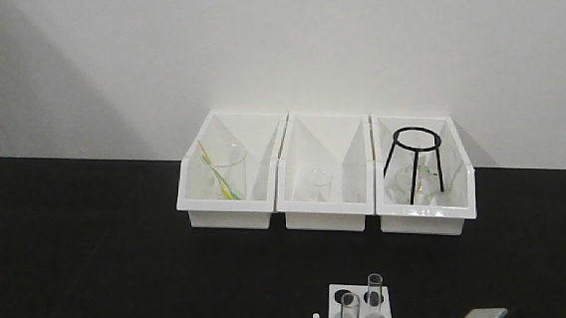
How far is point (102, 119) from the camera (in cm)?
99.2
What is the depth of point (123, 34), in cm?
91.6
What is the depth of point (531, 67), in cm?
91.0
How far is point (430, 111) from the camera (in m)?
0.94
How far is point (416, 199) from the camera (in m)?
0.88
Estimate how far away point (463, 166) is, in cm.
80.9
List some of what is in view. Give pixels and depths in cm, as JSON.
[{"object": "clear glass flask", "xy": [424, 191], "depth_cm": 89.0}, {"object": "small clear glass beaker", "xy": [318, 181], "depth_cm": 92.6}, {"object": "black metal tripod stand", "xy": [437, 138], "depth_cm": 93.9}]
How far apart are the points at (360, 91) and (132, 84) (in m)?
0.44
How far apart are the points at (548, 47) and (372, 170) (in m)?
0.41
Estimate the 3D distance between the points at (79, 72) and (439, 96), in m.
0.69
